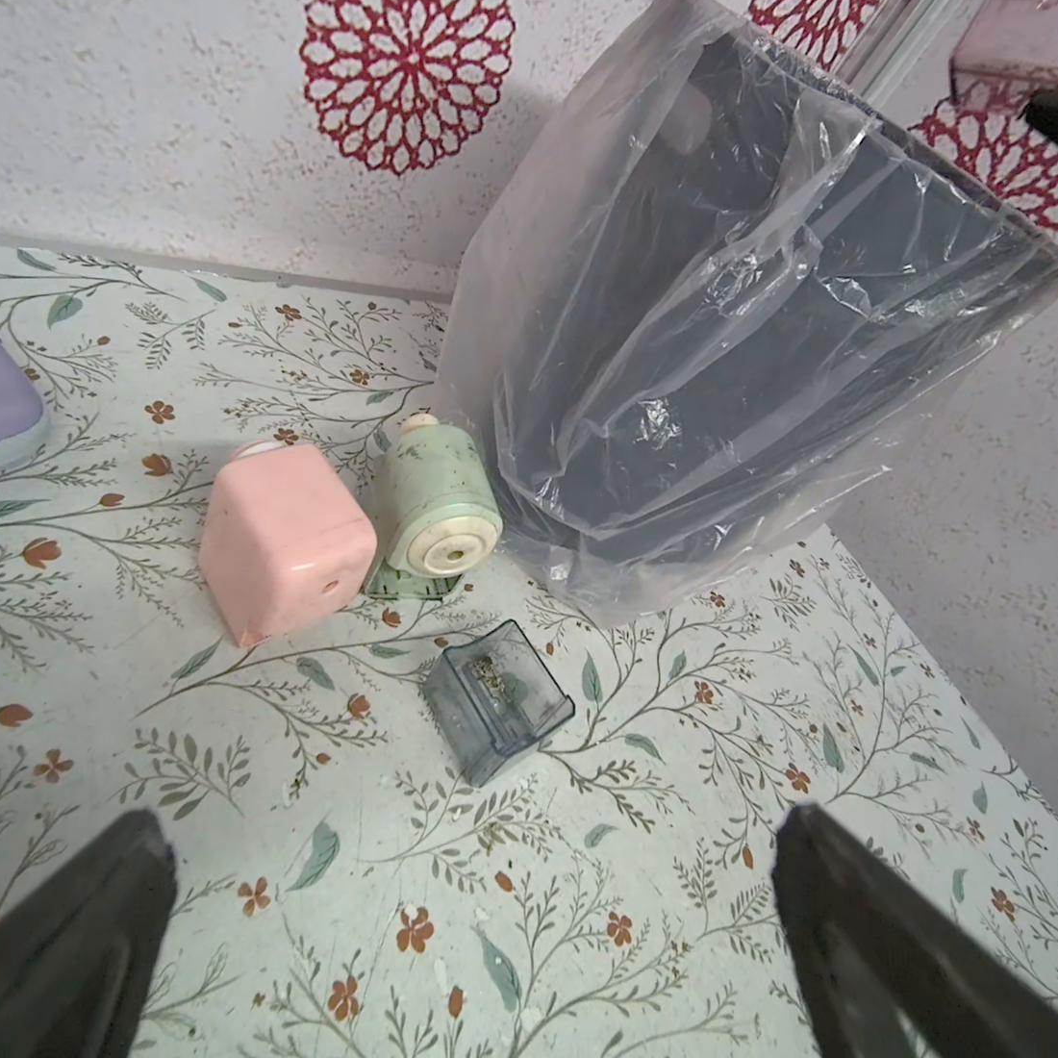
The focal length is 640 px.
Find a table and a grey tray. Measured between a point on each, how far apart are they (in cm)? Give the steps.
Table: at (610, 903), depth ≈ 30.9 cm
Grey tray: at (496, 704), depth ≈ 34.8 cm
Gap in the image plane ≈ 9.4 cm
Depth gap = 34.8 - 30.9 = 3.9 cm
Straight-line distance = √(gap in the image plane² + depth gap²) = √(9.4² + 3.9²) = 10.2 cm
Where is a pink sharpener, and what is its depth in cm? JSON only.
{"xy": [284, 539], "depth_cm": 26.9}
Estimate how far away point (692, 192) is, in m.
0.292
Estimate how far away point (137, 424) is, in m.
0.367
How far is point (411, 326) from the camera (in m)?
0.540
